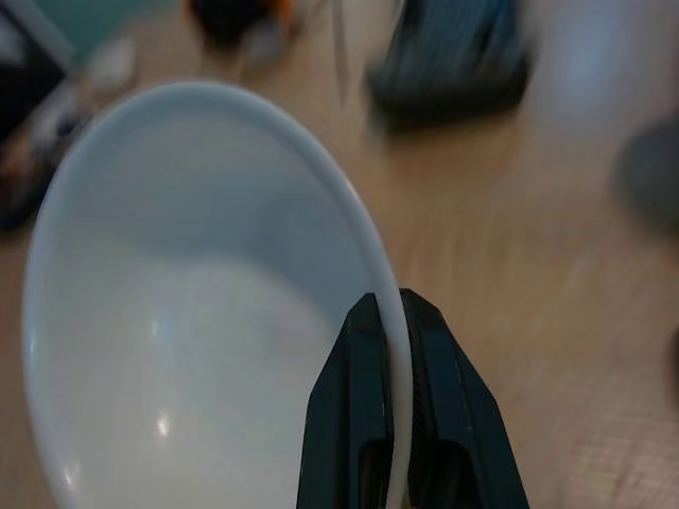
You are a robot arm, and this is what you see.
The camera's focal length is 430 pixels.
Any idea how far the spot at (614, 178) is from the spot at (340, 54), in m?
about 0.210 m

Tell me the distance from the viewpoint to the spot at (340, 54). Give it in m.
about 0.319 m

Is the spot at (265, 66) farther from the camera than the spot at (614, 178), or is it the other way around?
the spot at (265, 66)

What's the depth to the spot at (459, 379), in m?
about 0.072 m

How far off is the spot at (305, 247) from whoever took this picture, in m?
about 0.123 m

